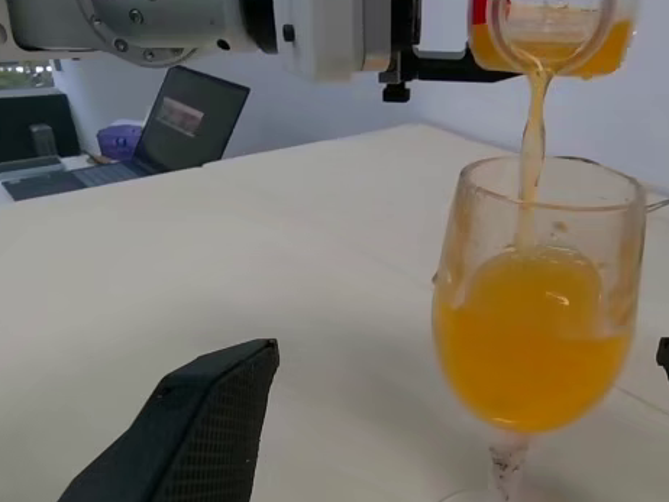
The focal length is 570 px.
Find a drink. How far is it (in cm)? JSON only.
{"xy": [529, 349], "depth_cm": 17.3}
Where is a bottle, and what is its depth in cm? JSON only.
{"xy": [561, 12], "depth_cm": 17.4}
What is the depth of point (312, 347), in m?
0.38
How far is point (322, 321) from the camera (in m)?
0.41
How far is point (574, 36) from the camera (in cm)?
17.7
